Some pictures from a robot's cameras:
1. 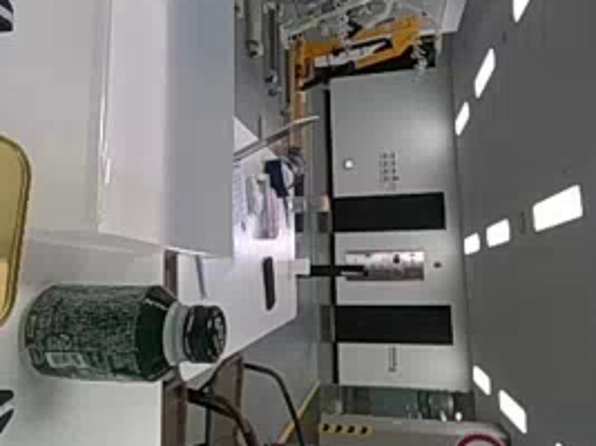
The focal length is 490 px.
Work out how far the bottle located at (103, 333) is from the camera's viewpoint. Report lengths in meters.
Its depth is about 0.30 metres.
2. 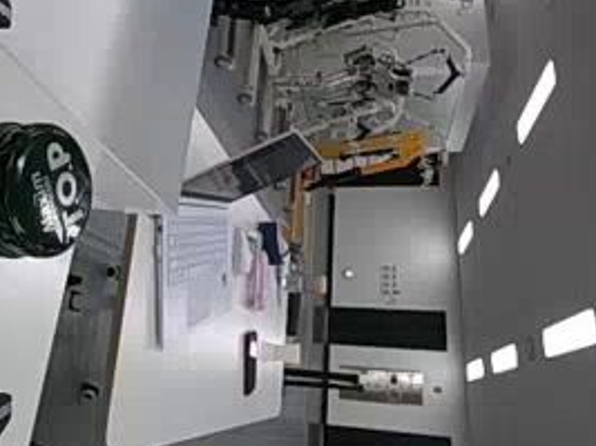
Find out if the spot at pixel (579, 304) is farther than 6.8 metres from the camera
no
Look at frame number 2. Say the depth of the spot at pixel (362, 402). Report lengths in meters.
The camera is 7.21 metres from the spot at pixel (362, 402).
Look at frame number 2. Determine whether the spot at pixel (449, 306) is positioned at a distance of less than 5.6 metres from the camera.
no
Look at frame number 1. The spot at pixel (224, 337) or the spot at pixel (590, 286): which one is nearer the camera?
It looks like the spot at pixel (224, 337) is nearer.
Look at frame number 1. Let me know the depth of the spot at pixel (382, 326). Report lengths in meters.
Its depth is about 7.84 metres.
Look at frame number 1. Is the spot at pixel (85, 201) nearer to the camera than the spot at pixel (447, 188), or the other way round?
It's the spot at pixel (85, 201).
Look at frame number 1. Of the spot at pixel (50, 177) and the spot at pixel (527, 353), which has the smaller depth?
The spot at pixel (50, 177) is closest.
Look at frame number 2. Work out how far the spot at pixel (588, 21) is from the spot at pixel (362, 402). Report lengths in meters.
Best guess: 5.43 metres.
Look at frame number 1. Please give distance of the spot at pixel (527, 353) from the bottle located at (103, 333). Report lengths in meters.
About 5.69 metres.
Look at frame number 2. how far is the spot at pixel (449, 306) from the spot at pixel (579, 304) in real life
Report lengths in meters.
Best guess: 3.20 metres.
